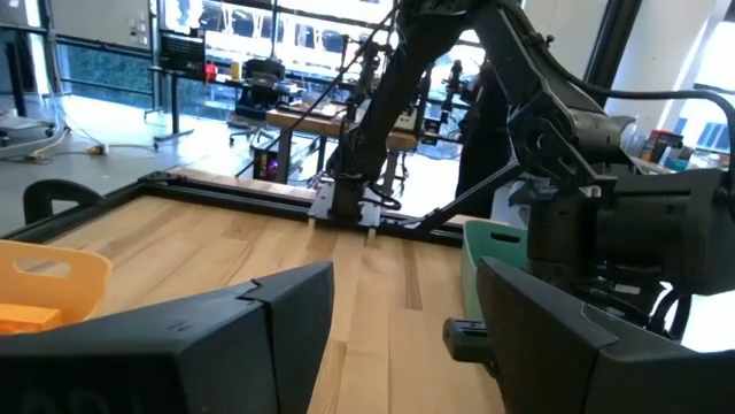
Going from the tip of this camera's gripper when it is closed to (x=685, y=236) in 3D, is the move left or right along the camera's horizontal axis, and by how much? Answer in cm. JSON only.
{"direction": "right", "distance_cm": 17.4}

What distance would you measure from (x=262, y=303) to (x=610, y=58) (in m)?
0.67

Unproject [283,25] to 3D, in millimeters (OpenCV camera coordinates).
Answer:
(-954, -1993, 3995)

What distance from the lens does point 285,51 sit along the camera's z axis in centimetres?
405.9

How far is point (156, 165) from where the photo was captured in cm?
318.2

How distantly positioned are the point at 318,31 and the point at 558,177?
4.25 meters

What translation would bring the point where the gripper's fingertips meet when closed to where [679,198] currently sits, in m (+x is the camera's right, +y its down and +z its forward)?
(0.178, -0.027, 0.115)

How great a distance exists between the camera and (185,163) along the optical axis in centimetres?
330.3

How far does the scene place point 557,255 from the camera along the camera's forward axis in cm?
28.4

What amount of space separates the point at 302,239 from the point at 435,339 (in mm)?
276

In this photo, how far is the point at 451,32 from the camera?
0.44 m

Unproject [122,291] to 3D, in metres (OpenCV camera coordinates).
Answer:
(-0.274, 0.089, 0.405)

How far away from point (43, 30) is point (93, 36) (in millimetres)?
702

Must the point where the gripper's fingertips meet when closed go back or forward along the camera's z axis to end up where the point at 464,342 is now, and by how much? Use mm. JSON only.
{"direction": "forward", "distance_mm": 178}

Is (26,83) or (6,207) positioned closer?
(6,207)

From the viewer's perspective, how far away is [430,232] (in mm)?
671

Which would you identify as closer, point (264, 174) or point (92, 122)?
point (264, 174)

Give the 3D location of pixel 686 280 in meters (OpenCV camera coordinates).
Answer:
(0.185, 0.041, 0.216)

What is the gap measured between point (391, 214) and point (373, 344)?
1.135 ft

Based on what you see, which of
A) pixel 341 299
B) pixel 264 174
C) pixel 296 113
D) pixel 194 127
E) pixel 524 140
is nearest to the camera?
pixel 524 140

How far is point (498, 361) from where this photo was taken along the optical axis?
0.09 m

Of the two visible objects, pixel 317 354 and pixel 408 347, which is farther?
pixel 408 347

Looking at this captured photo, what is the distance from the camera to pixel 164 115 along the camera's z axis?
4.34m

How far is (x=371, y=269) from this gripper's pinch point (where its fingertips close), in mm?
441

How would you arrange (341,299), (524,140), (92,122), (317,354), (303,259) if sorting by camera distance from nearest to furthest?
(317,354), (524,140), (341,299), (303,259), (92,122)

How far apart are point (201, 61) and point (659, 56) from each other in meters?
4.49

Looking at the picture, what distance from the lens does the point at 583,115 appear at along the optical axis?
0.29 m
